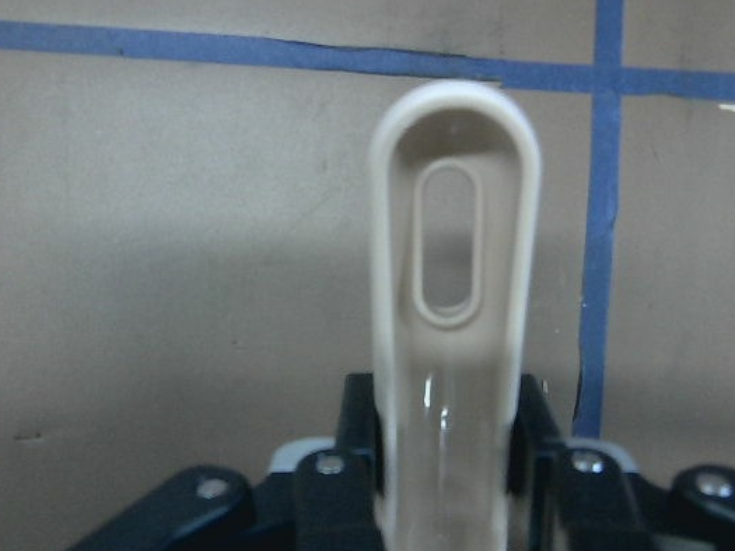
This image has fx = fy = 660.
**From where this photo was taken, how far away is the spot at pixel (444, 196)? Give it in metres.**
Roughly 0.224 metres from the viewpoint.

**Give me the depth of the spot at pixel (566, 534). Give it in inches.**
3.4 inches from the camera.

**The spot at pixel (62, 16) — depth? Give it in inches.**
It's roughly 9.0 inches from the lens.

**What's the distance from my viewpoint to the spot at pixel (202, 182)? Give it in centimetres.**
Roughly 22.7 centimetres from the viewpoint.

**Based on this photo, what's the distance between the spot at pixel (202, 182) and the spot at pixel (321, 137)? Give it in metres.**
Around 0.044 metres, point to point.

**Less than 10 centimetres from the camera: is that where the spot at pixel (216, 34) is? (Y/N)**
N

